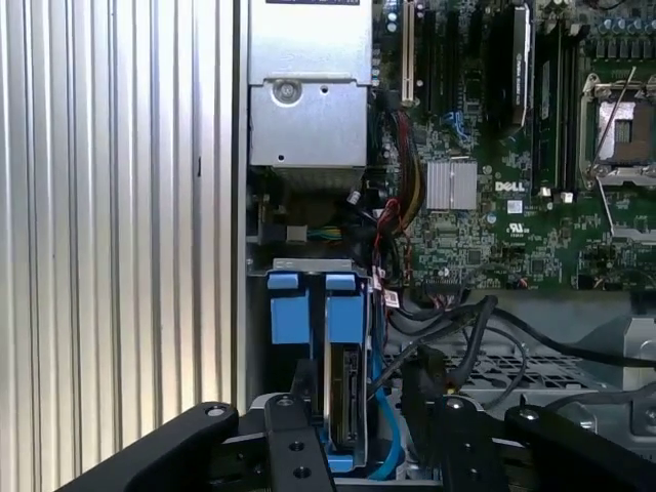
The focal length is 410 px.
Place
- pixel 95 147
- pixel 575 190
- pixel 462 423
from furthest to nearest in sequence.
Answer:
pixel 95 147 > pixel 575 190 > pixel 462 423

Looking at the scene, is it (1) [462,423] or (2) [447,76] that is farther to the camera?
(2) [447,76]

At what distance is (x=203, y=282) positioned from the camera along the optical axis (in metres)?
0.385

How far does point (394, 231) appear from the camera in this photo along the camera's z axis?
0.306m

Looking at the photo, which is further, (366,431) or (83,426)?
(83,426)

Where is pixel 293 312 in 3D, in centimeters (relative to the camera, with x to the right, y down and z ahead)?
(-1.9, 3.4, 22.9)

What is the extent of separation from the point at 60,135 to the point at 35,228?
90 millimetres

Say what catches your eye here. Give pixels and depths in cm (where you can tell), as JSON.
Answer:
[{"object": "blue cable", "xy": [395, 439]}, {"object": "disk", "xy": [347, 394], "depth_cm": 23.6}]

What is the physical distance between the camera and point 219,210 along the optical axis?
384mm

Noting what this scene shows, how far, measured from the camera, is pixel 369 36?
214 millimetres

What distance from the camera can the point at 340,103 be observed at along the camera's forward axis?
0.709 feet

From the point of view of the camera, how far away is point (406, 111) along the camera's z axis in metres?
0.355

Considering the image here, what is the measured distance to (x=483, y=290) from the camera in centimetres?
37.0

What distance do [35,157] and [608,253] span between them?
53.3 centimetres

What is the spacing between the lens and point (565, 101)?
34.6 cm

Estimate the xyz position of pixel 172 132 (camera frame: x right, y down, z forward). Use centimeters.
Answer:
(-14.5, -11.2, 38.0)

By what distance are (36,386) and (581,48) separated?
0.591m

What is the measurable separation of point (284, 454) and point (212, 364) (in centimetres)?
32.1
